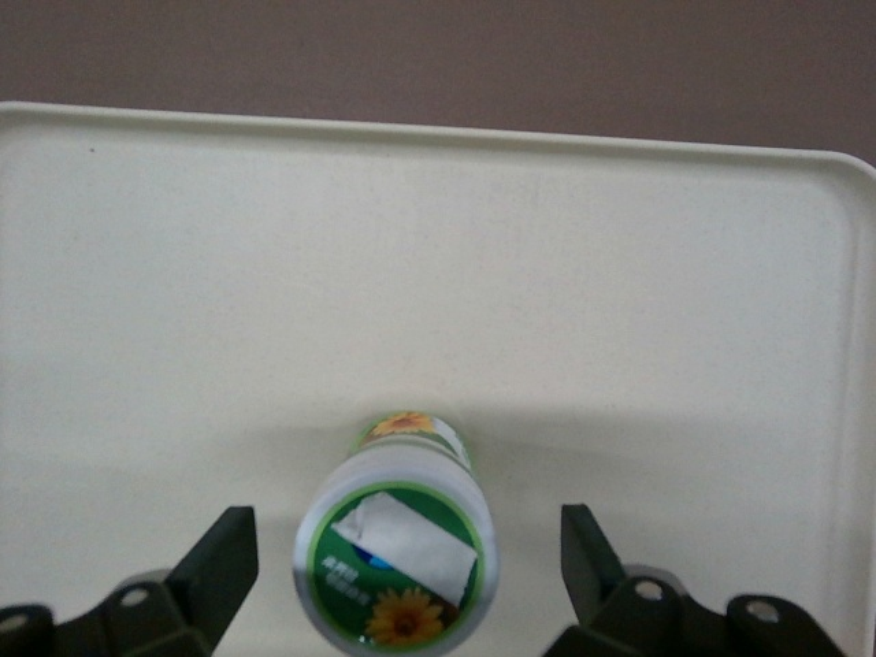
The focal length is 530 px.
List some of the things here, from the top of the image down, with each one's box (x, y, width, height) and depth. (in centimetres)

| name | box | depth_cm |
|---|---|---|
| white plastic tray | [0, 104, 876, 553] | 21.5 |
| white bottle | [293, 412, 207, 245] | 13.9 |

